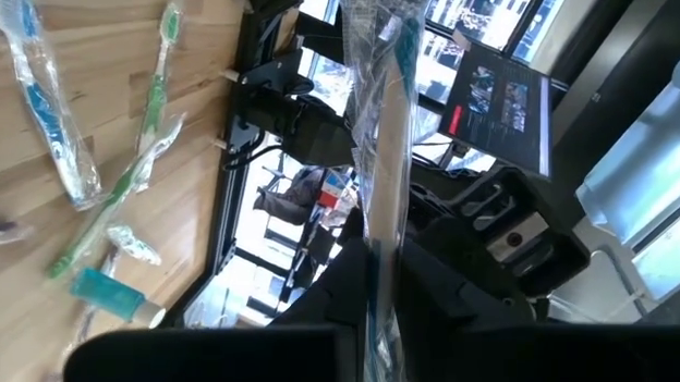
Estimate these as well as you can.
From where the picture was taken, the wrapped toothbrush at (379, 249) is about 93 mm away.
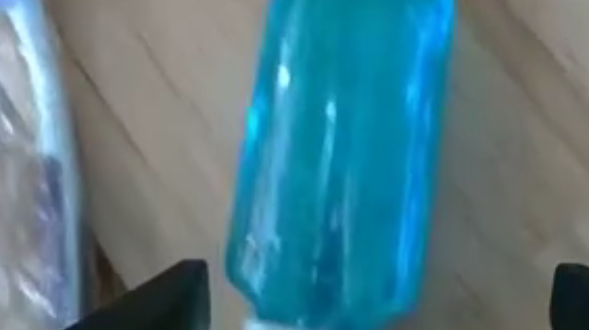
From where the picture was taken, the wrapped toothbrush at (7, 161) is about 150 mm away.
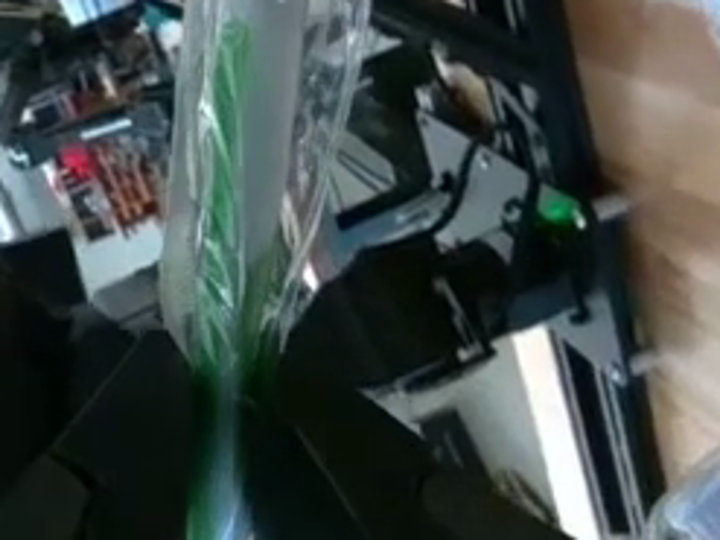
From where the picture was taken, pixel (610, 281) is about 582 mm away.
